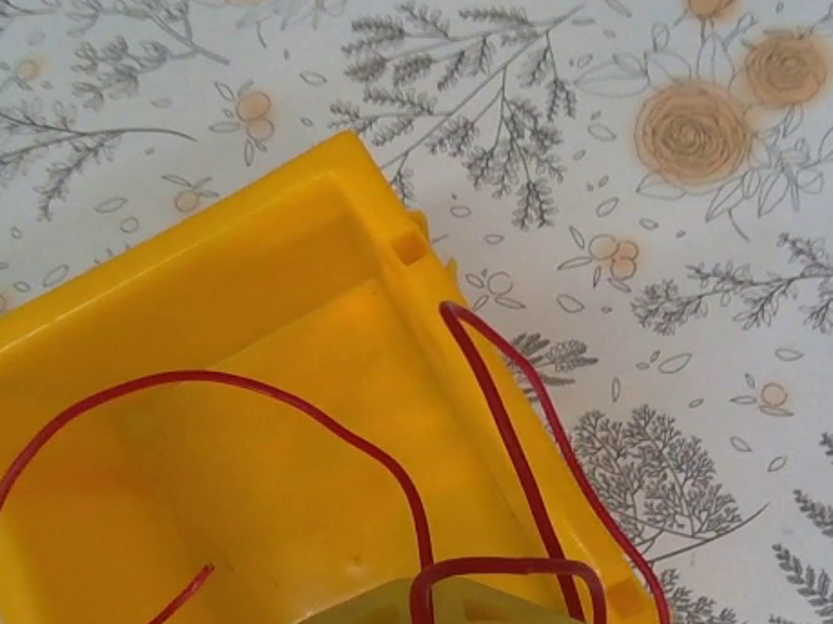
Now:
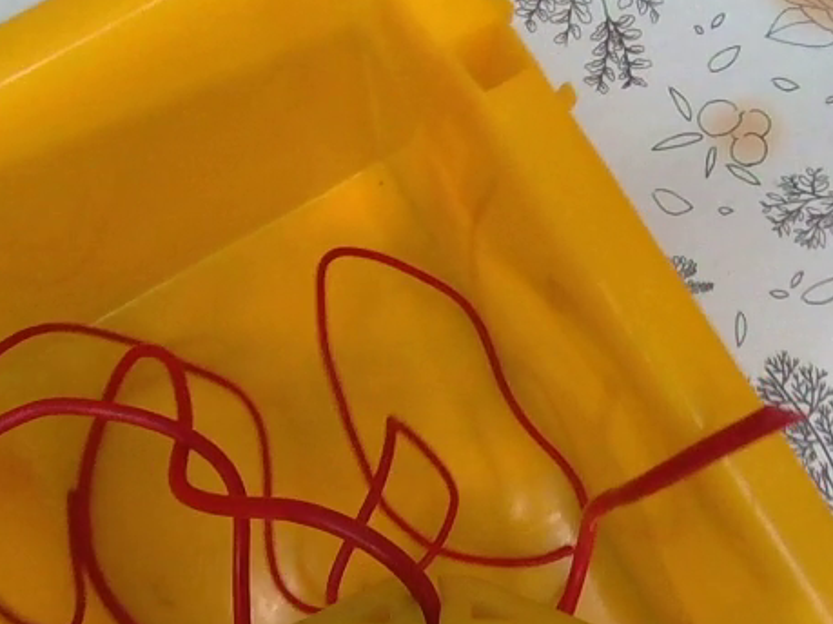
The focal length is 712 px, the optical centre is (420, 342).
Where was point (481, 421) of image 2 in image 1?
[437, 450]
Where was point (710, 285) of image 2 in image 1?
[595, 360]
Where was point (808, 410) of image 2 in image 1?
[662, 446]
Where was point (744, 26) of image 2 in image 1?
[621, 185]
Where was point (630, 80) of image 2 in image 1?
[543, 222]
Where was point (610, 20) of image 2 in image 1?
[530, 182]
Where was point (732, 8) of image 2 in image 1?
[613, 173]
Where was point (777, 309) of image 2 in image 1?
[641, 376]
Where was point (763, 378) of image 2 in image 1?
[631, 423]
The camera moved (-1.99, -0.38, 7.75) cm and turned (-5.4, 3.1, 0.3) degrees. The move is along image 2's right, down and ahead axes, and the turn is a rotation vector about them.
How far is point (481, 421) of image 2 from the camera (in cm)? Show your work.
Same point in image 1: (437, 450)
Lens distortion: small
Corrected for the turn = (437, 450) rotated by (5.4, -3.1, -0.3) degrees = (399, 382)
Disparity in x = 399 − 481 = -82 px
Pixels from centre = 399 − 420 = -21 px
Depth = (focal length × move right − pixels from centre × move ahead) ÷ disparity = (712 × (-1.99) − (-21) × 7.75) ÷ (-82) = (-1416.88 − (-162.75)) ÷ (-82) = -1254.13 ÷ (-82) = 15.3 cm
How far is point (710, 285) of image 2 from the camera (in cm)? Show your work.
Same point in image 1: (595, 360)
Lens distortion: small
Corrected for the turn = (595, 360) rotated by (5.4, -3.1, -0.3) degrees = (555, 292)
Disparity in x = 555 − 710 = -155 px
Pixels from centre = 555 − 420 = 135 px
Depth = (focal length × move right − pixels from centre × move ahead) ÷ disparity = (712 × (-1.99) − 135 × 7.75) ÷ (-155) = (-1416.88 − 1046.25) ÷ (-155) = -2463.13 ÷ (-155) = 15.9 cm
